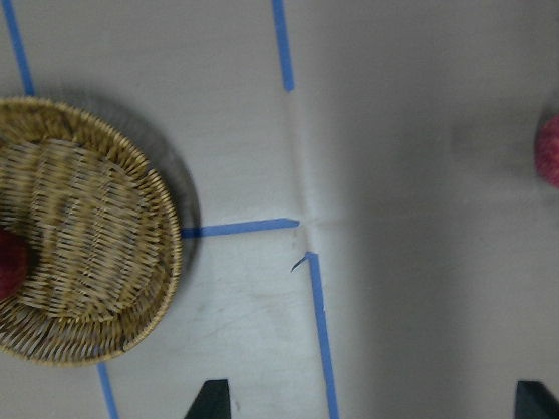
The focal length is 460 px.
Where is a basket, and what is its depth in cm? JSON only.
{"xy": [87, 202], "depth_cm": 43.7}
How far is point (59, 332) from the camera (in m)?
0.462
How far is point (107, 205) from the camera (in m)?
0.437
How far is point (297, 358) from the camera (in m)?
0.472
